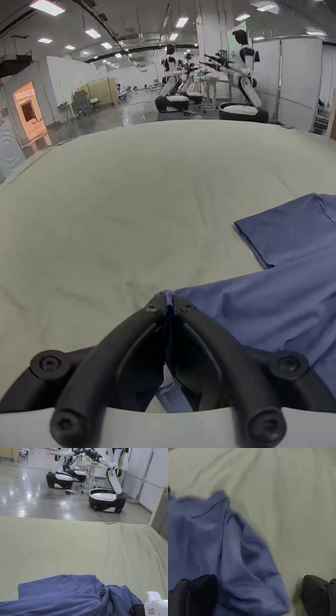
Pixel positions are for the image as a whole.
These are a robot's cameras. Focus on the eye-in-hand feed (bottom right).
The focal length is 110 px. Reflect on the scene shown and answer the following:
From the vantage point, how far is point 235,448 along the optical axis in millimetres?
284

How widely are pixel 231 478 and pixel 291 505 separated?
0.12 metres

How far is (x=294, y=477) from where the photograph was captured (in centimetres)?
17.6

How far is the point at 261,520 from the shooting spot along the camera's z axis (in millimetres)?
137

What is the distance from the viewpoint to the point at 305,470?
0.621 ft

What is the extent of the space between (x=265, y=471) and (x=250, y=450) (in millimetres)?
140

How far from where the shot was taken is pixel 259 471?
0.19m

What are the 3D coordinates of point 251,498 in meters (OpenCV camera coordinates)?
(-0.001, -0.049, 0.156)

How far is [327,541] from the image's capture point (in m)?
0.11

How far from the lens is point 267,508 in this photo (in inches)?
5.67

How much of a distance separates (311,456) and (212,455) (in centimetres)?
29.1

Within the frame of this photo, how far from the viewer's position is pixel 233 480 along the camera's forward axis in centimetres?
18.6

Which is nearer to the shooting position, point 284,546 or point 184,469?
point 284,546

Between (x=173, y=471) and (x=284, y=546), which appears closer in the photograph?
(x=284, y=546)

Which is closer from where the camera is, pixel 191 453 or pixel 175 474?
pixel 175 474

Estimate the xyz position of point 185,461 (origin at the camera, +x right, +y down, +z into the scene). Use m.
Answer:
(-0.235, -0.239, 0.287)

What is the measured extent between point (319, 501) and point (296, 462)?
130 mm
